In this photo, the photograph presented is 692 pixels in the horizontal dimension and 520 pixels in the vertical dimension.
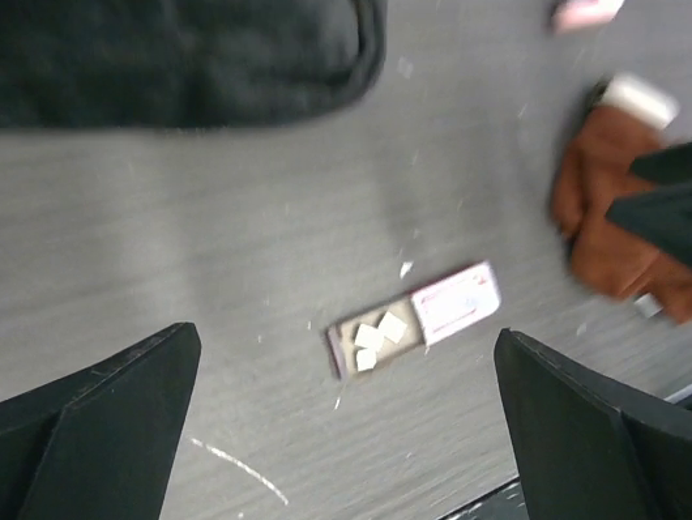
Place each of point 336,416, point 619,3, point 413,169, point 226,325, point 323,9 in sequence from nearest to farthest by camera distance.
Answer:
point 323,9 → point 226,325 → point 336,416 → point 413,169 → point 619,3

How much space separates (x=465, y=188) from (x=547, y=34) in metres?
0.16

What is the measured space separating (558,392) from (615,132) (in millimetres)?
381

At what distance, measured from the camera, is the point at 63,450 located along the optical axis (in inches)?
3.11

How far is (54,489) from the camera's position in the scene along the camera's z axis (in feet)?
0.25

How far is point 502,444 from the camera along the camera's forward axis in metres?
0.41

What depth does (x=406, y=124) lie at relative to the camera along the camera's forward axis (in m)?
0.38

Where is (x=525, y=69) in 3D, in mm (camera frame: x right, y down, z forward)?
(148, -157, 424)

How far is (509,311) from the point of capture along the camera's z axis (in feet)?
1.35

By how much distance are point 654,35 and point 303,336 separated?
1.464ft

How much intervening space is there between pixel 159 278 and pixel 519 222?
27.8 cm

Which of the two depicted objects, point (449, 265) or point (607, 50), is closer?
point (449, 265)

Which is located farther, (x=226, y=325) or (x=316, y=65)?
(x=226, y=325)

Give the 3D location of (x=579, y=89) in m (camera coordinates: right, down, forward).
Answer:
(0.204, -0.149, 0.448)

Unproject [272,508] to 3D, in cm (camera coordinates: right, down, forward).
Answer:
(-4.8, 16.2, 32.8)

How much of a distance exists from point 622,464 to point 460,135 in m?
0.34

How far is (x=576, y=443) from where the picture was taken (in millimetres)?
95

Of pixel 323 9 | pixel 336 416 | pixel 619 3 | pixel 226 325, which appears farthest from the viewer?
pixel 619 3

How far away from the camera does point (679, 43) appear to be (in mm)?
506

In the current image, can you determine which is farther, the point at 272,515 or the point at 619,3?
the point at 619,3

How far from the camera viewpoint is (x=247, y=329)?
0.33 m

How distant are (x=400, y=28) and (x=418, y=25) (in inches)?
0.64

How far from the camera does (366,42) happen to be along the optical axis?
0.29 meters
